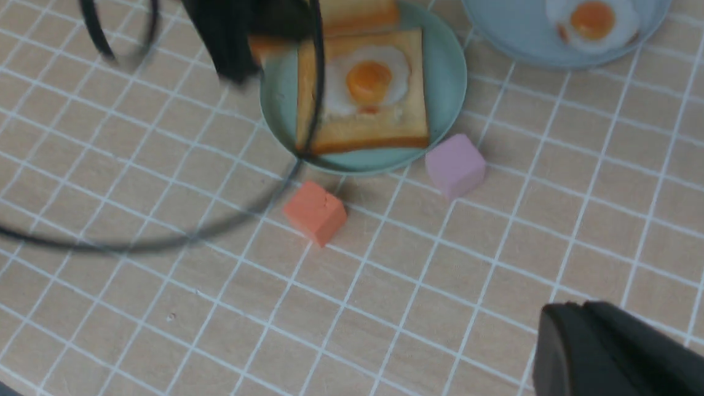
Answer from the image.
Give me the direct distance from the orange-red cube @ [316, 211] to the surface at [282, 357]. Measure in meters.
The vector from the orange-red cube @ [316, 211] to the surface at [282, 357] has a length of 0.12 meters.

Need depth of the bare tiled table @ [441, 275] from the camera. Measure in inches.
The range from the camera to the bare tiled table @ [441, 275] is 17 inches.

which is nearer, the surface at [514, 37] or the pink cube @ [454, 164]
Between the surface at [514, 37] and the pink cube @ [454, 164], the one that comes first in depth is the pink cube @ [454, 164].

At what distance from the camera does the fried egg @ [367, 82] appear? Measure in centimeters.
The camera is separated from the fried egg @ [367, 82] by 49 centimeters.

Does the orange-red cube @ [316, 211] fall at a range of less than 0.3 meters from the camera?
no

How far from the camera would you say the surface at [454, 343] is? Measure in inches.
The distance between the lens and the surface at [454, 343] is 16 inches.

